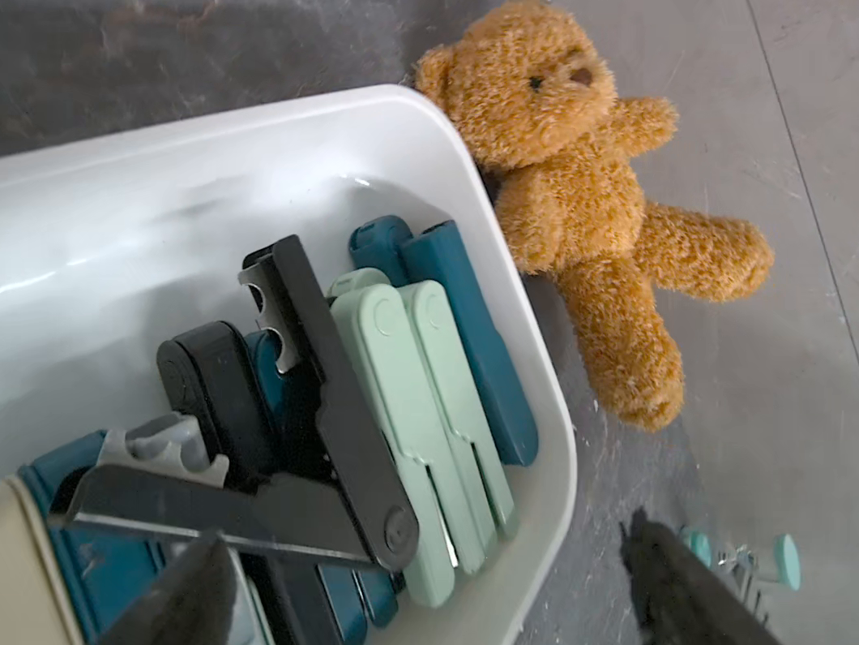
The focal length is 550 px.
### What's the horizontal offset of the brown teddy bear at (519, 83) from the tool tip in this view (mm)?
Approximately 59 mm right.

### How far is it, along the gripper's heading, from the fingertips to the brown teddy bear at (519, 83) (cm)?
Looks like 32.5 cm.

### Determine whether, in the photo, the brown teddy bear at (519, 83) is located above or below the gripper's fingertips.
In the photo, the brown teddy bear at (519, 83) is above the gripper's fingertips.

